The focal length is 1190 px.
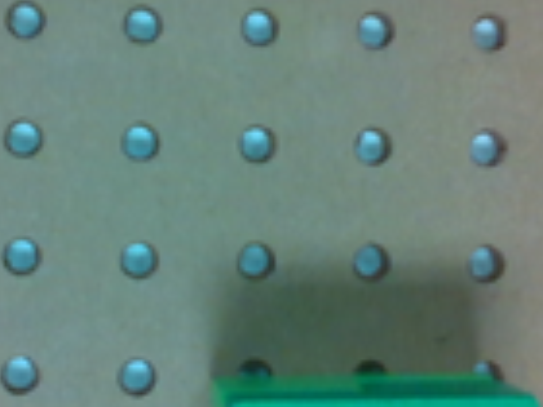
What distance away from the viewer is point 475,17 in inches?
10.48

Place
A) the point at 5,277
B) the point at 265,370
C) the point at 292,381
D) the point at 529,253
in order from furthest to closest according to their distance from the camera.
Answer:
the point at 529,253
the point at 5,277
the point at 292,381
the point at 265,370

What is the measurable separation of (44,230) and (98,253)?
1.3 cm

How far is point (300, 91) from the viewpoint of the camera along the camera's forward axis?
0.259 meters

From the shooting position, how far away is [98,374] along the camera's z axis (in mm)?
252

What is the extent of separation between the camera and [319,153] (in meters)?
0.260

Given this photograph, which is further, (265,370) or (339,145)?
(339,145)

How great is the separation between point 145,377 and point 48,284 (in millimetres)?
29

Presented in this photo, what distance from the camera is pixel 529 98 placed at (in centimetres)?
26.9

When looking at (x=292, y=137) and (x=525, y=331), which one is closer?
(x=525, y=331)

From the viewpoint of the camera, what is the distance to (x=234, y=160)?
257 millimetres

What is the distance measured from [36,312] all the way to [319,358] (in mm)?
194

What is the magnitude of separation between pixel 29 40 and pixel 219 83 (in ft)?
0.137

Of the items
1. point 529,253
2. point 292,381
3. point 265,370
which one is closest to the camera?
point 265,370

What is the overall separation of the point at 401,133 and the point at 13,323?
0.093 metres

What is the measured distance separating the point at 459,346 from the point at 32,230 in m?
0.215

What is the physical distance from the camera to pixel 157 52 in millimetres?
253

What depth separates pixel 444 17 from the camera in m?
0.265

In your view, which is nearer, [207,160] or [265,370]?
[265,370]

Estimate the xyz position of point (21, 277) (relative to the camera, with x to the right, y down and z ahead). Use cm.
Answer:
(-5.3, 1.6, 24.8)

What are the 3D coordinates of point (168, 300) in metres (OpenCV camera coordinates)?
(-0.005, 0.005, 0.063)

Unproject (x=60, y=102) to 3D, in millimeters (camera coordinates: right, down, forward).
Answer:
(-45, -21, 250)

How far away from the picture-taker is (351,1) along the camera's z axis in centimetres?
26.1
